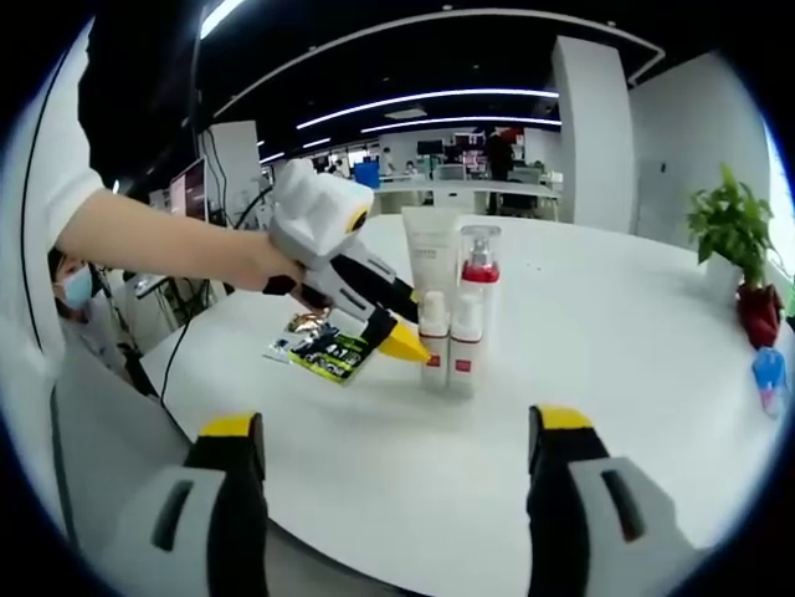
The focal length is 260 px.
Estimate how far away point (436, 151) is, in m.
4.61
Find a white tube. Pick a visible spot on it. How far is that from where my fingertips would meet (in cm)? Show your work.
Where the fingertips would meet: at (417, 403), depth ≈ 12.8 cm
White tube: at (431, 226), depth ≈ 24.5 cm
Forward = object depth - fingertip depth = 24.5 - 12.8 = 11.7 cm
Right of the fingertips ≈ 2.4 cm
Down from the fingertips ≈ -12.3 cm
Distance = √(forward² + right² + down²) = √(11.7² + 2.4² + (-12.3)²) = 17.1 cm
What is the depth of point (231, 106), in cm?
276.6
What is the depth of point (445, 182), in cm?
300.6
